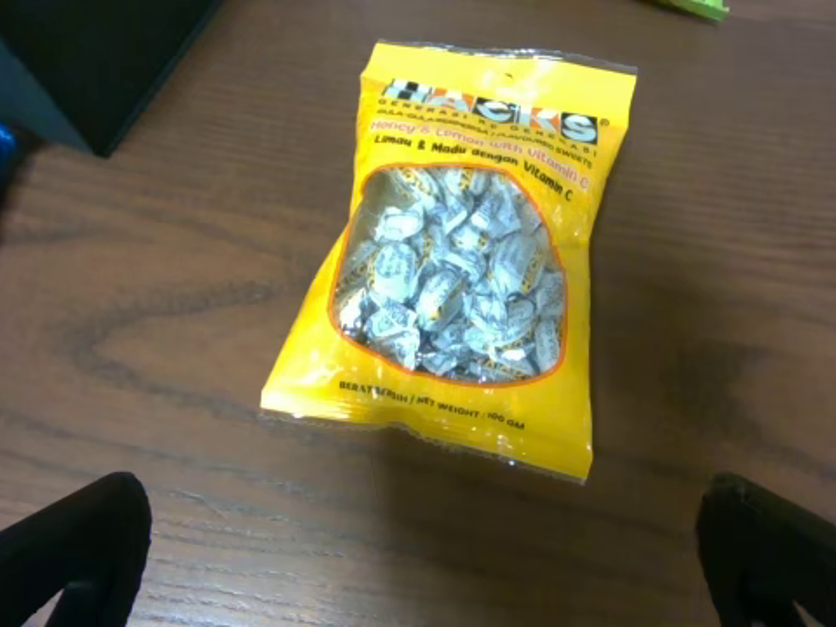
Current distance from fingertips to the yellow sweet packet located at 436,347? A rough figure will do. ~4 inches.
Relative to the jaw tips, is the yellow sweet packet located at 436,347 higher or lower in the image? Higher.
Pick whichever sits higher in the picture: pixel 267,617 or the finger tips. The finger tips.
